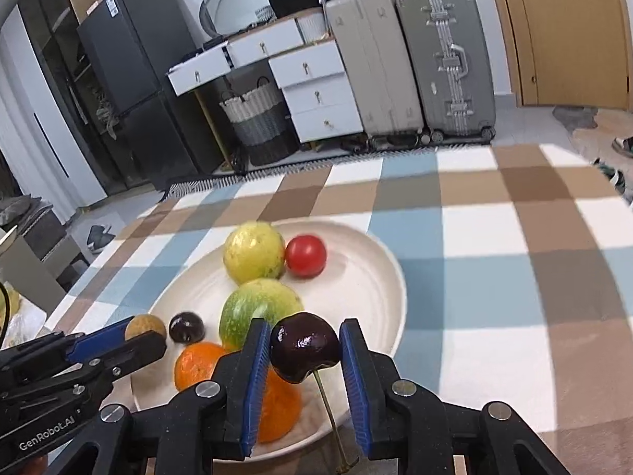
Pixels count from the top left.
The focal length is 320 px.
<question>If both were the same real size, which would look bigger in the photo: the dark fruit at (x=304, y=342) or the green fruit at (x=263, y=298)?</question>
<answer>the dark fruit</answer>
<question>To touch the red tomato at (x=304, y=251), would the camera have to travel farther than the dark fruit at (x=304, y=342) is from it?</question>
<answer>yes</answer>
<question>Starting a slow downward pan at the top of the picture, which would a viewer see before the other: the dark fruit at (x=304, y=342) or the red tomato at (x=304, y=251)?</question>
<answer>the red tomato</answer>
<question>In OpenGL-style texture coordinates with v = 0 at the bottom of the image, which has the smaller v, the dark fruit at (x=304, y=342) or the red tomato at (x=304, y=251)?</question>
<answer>the dark fruit</answer>
